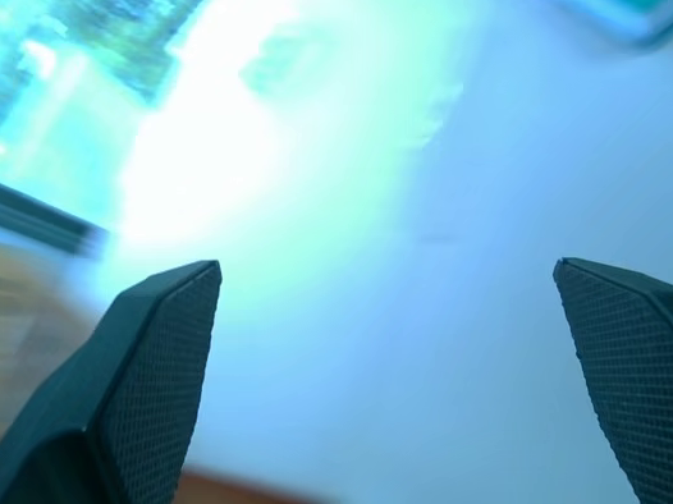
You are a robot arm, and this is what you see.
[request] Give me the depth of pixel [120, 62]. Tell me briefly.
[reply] 0.781 m from the camera.
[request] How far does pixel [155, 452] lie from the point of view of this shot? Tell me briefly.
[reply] Maybe 0.070 m.
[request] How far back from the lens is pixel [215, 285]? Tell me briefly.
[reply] About 0.103 m from the camera.
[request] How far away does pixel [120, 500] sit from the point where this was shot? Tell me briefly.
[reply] Roughly 0.062 m.
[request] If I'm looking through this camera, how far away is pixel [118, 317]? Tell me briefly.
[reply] About 0.072 m from the camera.
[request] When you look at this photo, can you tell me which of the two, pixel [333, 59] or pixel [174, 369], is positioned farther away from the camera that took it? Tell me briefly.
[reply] pixel [333, 59]
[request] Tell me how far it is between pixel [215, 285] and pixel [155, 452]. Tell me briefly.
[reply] ~0.039 m
